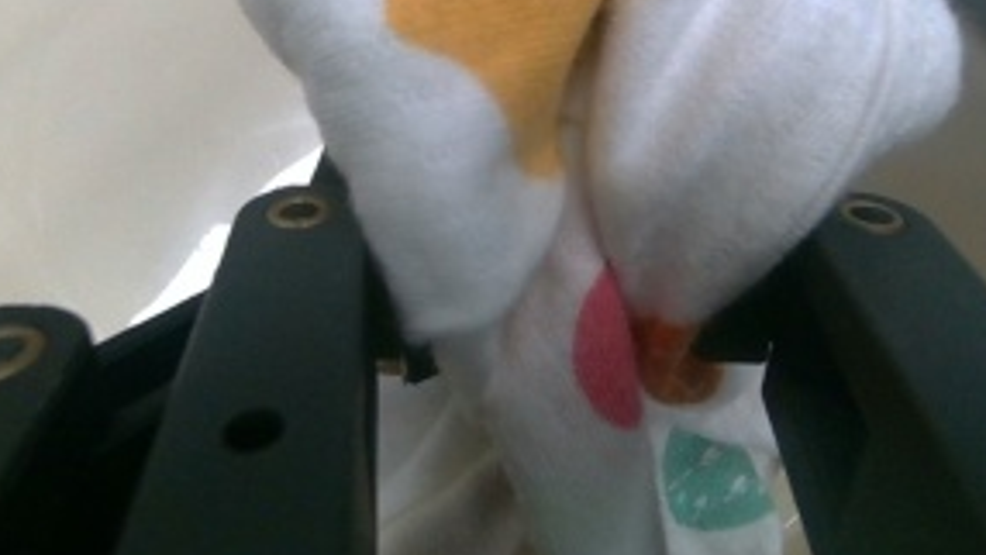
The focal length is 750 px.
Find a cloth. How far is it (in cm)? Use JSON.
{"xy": [587, 8], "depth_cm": 7.4}
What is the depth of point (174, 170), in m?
0.170
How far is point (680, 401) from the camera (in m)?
0.091
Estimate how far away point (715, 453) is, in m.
0.099
